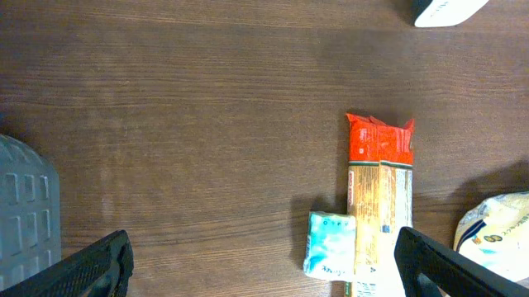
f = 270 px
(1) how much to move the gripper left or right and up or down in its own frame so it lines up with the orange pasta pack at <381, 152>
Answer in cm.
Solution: 14.3 cm right, then 7.7 cm down
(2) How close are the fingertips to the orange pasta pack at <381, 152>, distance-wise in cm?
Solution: about 27.8 cm
